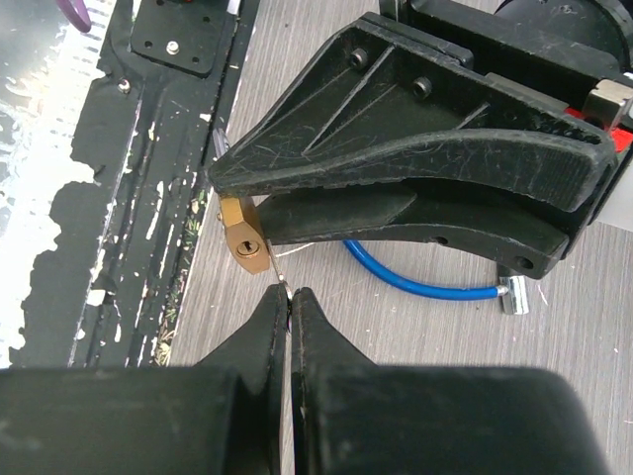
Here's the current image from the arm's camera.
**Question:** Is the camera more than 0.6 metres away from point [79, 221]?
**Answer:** No.

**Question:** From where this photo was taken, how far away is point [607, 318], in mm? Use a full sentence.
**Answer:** Point [607, 318] has a depth from the camera of 510 millimetres.

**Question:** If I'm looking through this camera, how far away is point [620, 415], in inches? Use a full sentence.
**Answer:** Point [620, 415] is at a depth of 19.8 inches.

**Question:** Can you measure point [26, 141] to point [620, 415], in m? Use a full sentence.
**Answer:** Between point [26, 141] and point [620, 415], the distance is 0.667 metres.

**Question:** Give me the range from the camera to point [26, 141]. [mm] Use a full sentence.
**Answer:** Measured from the camera, point [26, 141] is 321 millimetres away.

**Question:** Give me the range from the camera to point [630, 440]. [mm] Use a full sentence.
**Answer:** Point [630, 440] is at a depth of 504 millimetres.

